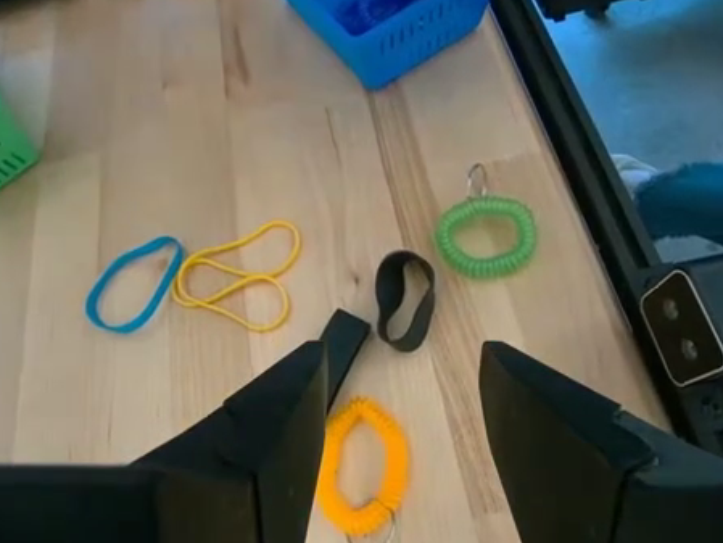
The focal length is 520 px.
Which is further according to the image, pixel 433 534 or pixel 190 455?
pixel 433 534

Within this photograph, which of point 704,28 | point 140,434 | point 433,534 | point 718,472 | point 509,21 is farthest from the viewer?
point 704,28

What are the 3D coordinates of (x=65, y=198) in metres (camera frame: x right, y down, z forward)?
(-0.202, -0.049, 0.350)

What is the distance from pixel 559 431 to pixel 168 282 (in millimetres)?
276

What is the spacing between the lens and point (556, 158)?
0.997 ft

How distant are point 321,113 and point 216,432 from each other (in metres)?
0.306

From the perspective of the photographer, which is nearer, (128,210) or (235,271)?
(235,271)

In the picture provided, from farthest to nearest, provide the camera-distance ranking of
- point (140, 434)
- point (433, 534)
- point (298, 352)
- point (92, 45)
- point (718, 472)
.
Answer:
point (92, 45) > point (140, 434) > point (433, 534) > point (298, 352) > point (718, 472)

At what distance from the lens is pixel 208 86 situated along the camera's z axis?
37.2cm

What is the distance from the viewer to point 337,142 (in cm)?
33.3

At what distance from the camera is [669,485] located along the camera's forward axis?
53 millimetres

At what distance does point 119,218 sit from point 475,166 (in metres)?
0.228

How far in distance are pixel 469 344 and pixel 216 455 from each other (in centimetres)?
21.8

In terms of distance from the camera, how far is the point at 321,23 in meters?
0.321

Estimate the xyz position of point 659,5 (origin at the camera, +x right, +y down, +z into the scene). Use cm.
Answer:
(77.8, -69.5, 136.5)

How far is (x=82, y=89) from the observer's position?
1.289 feet

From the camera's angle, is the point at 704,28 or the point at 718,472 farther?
the point at 704,28

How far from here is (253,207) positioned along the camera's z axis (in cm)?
32.2

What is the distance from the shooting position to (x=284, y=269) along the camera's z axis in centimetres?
30.0

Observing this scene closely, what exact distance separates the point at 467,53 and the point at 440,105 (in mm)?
46

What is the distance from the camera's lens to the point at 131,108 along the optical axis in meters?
0.375

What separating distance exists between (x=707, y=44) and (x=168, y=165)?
57.08 inches

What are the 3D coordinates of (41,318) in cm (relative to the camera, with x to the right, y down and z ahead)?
(-19.6, 2.9, 31.4)
